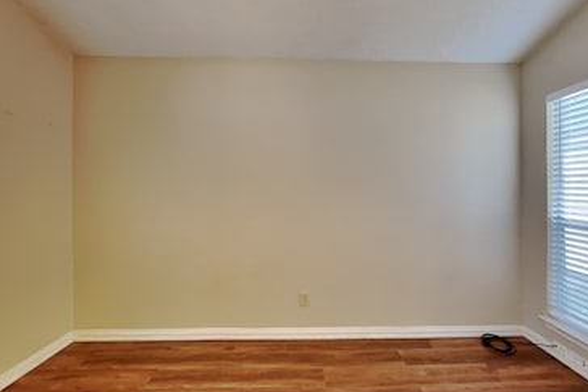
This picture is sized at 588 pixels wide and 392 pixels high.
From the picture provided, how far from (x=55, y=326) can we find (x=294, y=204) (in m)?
2.03

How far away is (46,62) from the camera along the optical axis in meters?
2.89

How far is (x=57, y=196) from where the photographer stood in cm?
306

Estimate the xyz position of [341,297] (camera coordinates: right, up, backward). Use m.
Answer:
(0.40, -0.84, -3.27)

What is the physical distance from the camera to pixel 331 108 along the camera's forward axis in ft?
10.5

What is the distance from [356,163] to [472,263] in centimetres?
129

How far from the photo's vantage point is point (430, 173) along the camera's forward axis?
10.6 ft

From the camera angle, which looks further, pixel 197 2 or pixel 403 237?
pixel 403 237

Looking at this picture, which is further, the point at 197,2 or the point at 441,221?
the point at 441,221

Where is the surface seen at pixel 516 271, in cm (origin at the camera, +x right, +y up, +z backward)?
(188, -64, -327)

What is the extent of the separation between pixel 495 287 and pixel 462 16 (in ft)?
7.13

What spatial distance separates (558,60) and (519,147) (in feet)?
2.41

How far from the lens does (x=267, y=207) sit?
3254mm

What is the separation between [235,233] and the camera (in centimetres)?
327

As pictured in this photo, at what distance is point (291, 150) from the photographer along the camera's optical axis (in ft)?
10.6

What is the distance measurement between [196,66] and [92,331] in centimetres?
230

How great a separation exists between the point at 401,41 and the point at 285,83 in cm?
96

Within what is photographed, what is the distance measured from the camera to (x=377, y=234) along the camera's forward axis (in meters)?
3.25

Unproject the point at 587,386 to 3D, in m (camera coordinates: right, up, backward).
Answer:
(1.88, -1.21, -2.47)

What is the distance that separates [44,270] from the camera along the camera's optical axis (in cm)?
293
